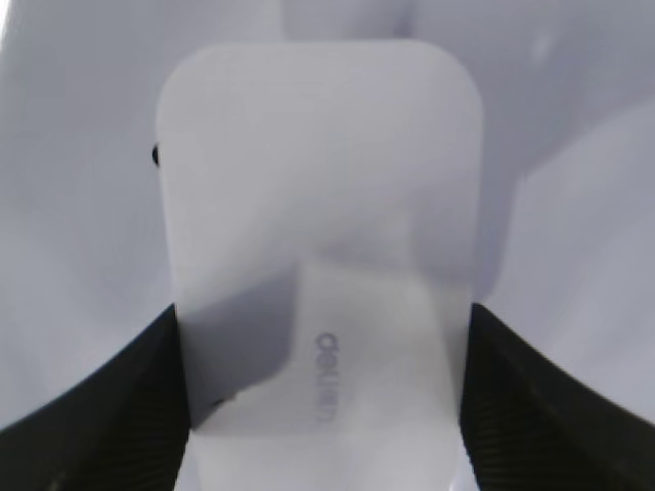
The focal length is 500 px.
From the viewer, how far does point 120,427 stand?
75mm

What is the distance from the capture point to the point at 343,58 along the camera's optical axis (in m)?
0.092

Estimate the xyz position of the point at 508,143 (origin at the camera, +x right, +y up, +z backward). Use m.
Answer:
(0.059, 0.028, -0.168)

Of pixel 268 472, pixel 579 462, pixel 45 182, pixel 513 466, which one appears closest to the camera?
pixel 579 462

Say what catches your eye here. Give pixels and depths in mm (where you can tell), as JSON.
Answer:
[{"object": "letter", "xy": [157, 154]}, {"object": "eraser", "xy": [316, 184], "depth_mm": 98}]

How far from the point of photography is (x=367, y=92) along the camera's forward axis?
0.306ft

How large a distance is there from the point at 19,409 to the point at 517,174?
217 mm

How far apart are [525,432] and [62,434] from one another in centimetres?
6.7

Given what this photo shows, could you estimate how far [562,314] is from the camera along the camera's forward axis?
0.189 meters

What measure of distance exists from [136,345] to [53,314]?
121 millimetres

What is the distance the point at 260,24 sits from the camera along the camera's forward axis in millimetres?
157

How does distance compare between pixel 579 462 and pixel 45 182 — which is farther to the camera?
pixel 45 182

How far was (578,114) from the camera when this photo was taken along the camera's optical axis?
0.164 metres

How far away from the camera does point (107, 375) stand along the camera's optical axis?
0.280 ft

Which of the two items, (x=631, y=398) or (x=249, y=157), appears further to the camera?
(x=631, y=398)

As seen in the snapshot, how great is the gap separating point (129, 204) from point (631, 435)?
0.527 ft

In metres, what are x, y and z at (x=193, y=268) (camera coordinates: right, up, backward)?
(-0.027, -0.008, -0.101)

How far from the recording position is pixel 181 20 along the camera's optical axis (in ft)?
0.517
